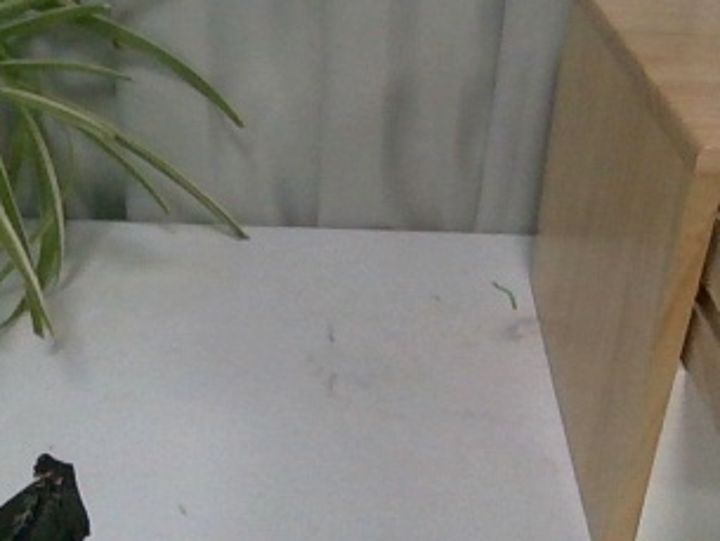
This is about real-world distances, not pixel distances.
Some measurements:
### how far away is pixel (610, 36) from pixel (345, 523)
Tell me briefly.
approx 10.6 in

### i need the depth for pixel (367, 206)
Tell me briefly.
It's roughly 27.7 in from the lens.

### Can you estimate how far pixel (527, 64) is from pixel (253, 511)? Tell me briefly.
Looks like 13.5 in.

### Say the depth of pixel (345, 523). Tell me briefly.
Somewhere near 17.9 in.

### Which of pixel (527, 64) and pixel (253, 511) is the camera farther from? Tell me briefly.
I think pixel (527, 64).

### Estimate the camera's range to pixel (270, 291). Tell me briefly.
That's 24.9 in.

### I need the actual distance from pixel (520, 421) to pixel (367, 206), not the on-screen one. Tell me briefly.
I get 9.2 in.

